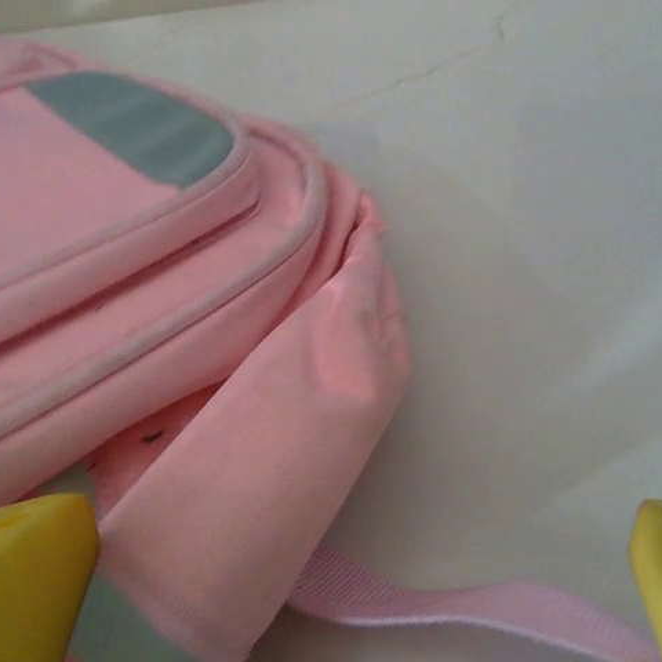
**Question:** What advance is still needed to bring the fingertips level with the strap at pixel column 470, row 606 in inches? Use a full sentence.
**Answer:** For the fingertips to be even with the strap at pixel column 470, row 606, the arm must advance 0.6in.

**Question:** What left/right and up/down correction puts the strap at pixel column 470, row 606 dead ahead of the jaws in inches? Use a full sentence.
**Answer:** To face the strap at pixel column 470, row 606 head-on, the hand should translate 1.0in to the right and 1.7in down.

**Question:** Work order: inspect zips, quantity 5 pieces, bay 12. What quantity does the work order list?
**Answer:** The work order lists 5 pieces.

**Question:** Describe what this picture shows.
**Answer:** A pink bag with grey patches and a pale pink strap lies on a whitish surface, with yellow gripper tips at the lower edges.

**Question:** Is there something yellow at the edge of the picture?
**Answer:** Yes, there is.

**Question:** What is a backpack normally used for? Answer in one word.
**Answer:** Carrying

